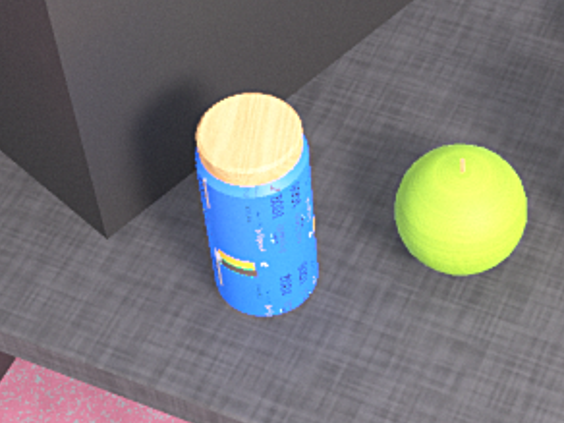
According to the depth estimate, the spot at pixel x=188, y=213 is 100.4 cm from the camera.
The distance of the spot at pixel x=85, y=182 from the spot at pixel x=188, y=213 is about 7.9 cm.
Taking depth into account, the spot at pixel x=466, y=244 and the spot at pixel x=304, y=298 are 10.8 cm apart.
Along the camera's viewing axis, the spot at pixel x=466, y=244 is 91.0 cm out.
